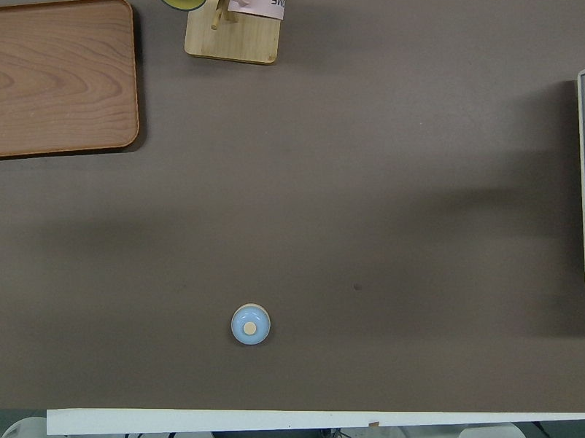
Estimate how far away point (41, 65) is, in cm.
85.8
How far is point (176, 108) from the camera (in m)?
0.862
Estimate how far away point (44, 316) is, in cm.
82.0
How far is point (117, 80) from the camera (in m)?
0.855
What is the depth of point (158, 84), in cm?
87.1
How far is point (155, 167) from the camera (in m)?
0.852
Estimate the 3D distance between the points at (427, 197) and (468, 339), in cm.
24.7
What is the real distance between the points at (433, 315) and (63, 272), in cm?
62.8
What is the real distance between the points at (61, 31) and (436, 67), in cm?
66.1
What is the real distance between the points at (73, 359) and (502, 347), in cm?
71.2
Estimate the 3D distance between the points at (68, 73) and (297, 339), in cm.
59.9
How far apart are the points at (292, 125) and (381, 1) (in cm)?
27.6
